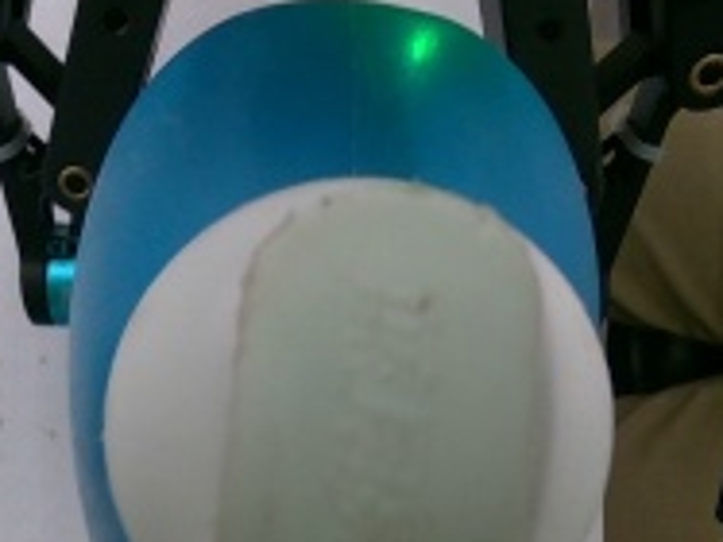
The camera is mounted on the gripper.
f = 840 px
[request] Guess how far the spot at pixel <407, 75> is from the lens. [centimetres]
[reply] about 8.3 centimetres
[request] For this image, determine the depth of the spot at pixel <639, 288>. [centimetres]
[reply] about 49.3 centimetres
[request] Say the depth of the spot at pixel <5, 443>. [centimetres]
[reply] about 29.8 centimetres
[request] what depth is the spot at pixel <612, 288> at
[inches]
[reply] about 19.6 inches
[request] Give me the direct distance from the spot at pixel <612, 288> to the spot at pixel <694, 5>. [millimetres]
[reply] about 384 millimetres
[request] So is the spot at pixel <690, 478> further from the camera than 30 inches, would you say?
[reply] no
